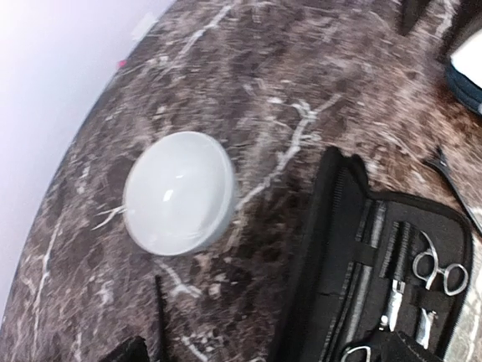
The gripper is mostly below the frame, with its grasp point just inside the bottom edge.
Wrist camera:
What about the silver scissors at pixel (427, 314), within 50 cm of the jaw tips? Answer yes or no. Yes.
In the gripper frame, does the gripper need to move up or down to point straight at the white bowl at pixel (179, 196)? Down.
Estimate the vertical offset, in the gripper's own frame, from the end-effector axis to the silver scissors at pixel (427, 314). Down: 9.2 cm.
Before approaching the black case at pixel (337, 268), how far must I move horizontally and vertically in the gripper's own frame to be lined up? Right: 6.3 cm, down: 6.2 cm.
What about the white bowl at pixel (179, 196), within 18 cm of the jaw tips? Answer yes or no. No.
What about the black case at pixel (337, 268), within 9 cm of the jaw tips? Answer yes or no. No.
